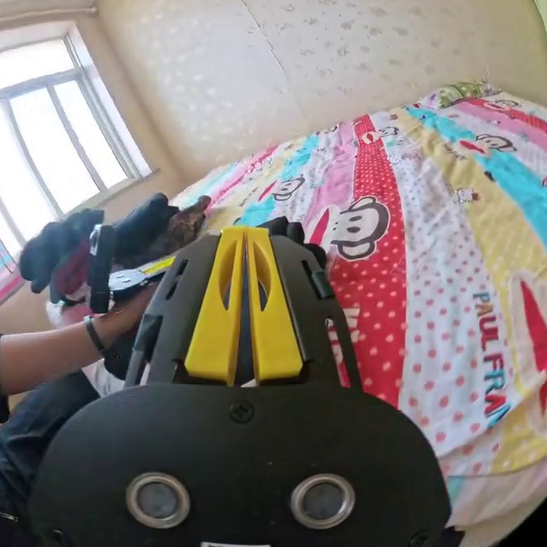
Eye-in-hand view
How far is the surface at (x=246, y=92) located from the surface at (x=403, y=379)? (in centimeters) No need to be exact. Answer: 174
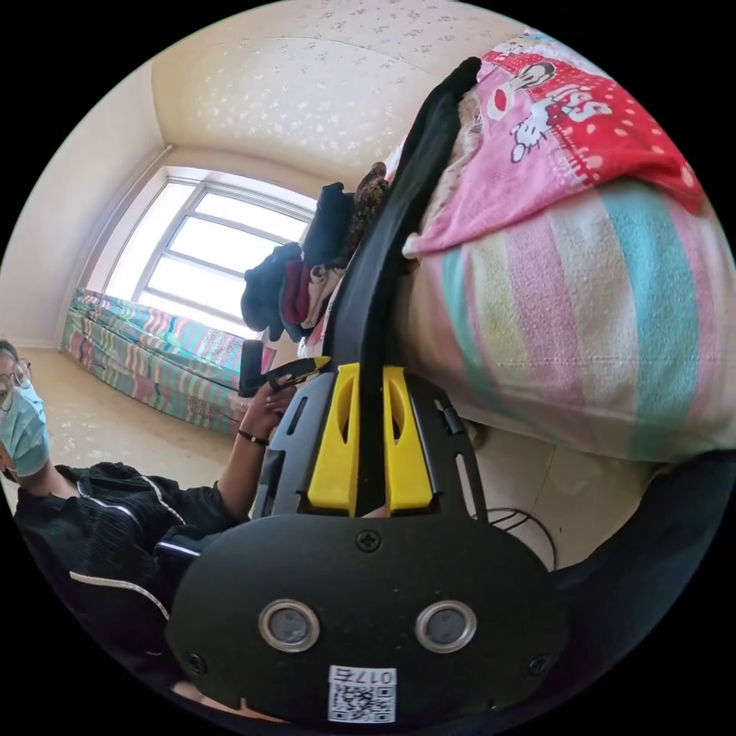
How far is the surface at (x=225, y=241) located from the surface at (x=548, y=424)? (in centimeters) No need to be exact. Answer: 221
